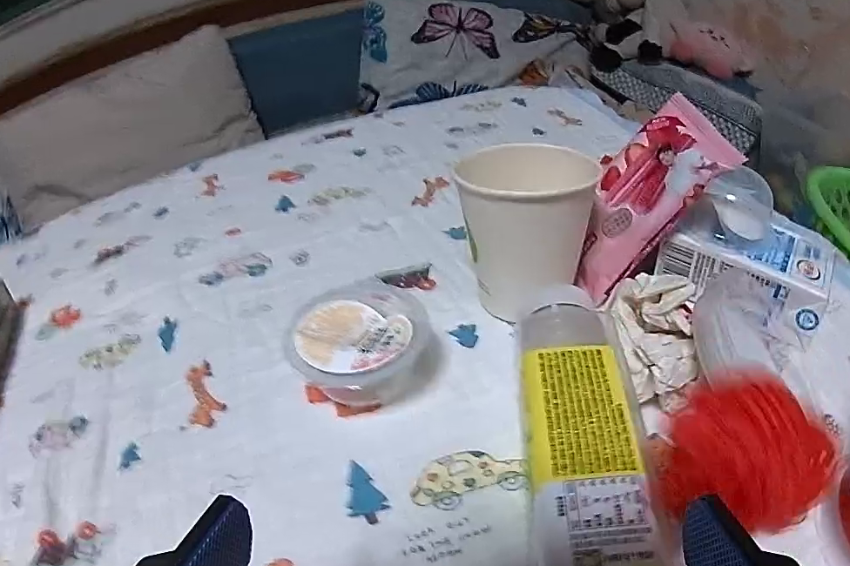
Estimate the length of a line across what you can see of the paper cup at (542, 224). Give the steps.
True span ≈ 6.2 cm
Endpoints: (468, 241), (588, 215)
Span in the image = sqrt((588 - 468)^2 + (241 - 215)^2) = 123 px
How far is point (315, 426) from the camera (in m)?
0.250
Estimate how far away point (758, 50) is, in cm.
102.4
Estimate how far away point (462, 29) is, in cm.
109.3
